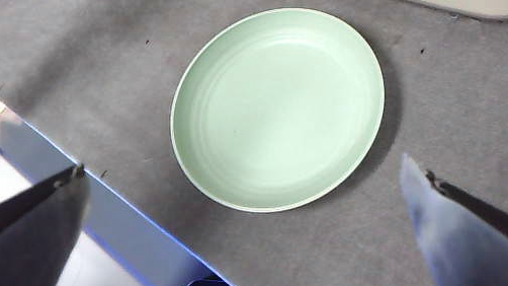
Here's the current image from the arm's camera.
| the plate width, estimated | 19.6 cm |
| camera range to the plate | 42.4 cm |
